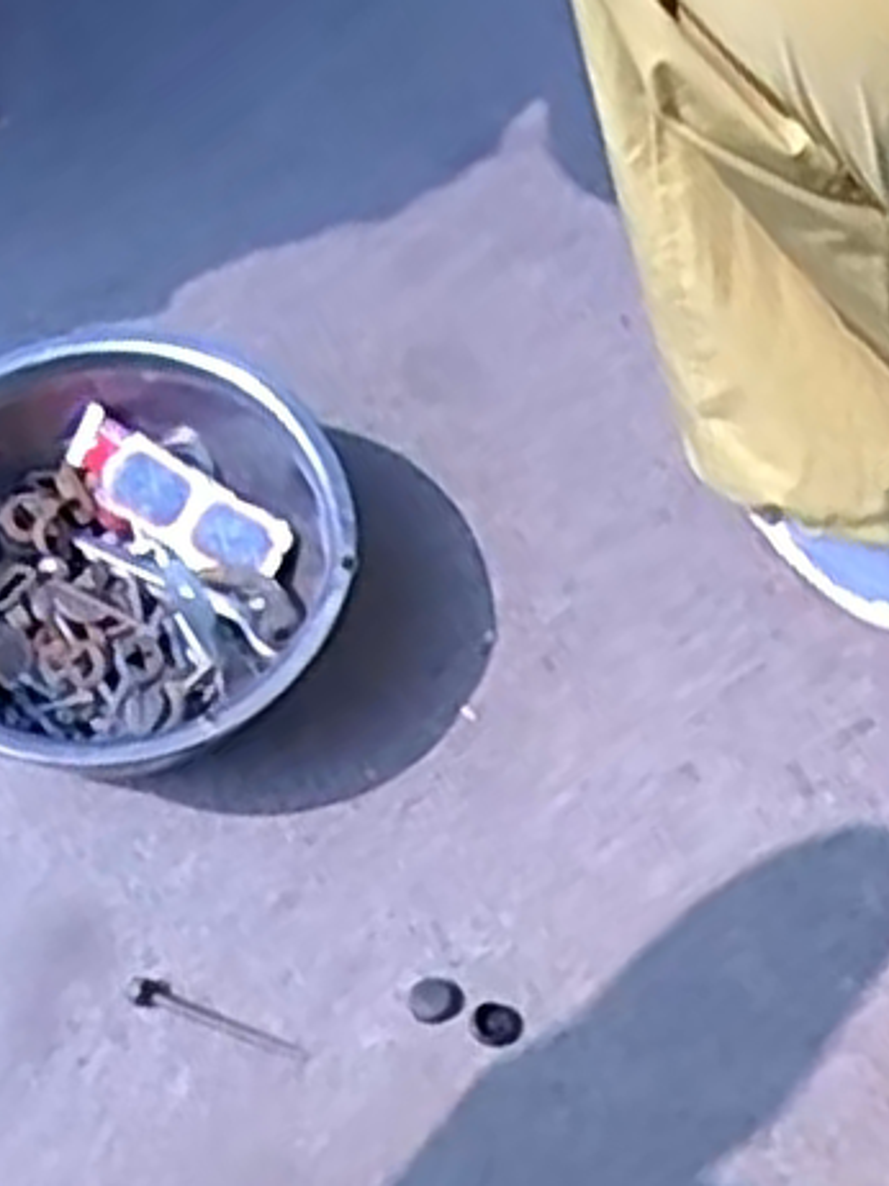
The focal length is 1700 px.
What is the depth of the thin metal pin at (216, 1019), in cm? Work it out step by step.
Edge pixels: (132, 988), (303, 1048)
Actual span ≈ 6.7 cm
Span in the image = √((303 − 132)² + (1048 − 988)²) = 181 px
Depth = focal length × actual span ÷ span in the image = 1700 × 6.7 ÷ 181 = 62.9 cm
